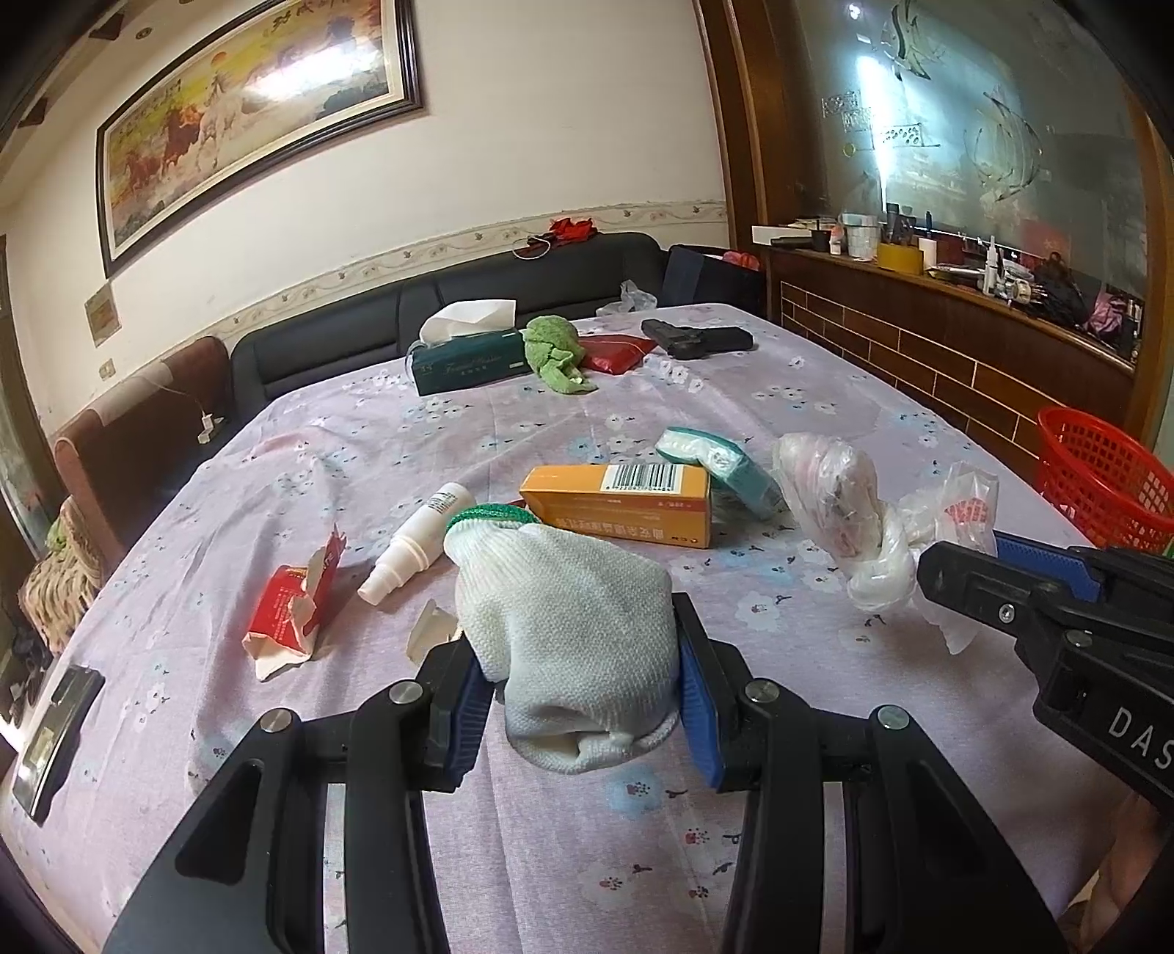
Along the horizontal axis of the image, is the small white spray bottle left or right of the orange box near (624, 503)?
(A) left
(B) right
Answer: A
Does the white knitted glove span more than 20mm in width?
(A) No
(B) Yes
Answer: B
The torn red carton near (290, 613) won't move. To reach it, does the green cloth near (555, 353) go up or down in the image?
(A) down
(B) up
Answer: A
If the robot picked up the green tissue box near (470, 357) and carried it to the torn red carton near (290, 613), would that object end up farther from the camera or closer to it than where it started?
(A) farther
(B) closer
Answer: B
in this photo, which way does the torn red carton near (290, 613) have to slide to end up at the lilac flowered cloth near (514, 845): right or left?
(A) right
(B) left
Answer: A
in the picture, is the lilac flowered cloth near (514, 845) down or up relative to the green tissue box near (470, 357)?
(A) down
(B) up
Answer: A
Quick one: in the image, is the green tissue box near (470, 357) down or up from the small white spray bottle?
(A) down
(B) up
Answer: B
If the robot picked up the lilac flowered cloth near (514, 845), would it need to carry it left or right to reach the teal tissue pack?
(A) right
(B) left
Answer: A
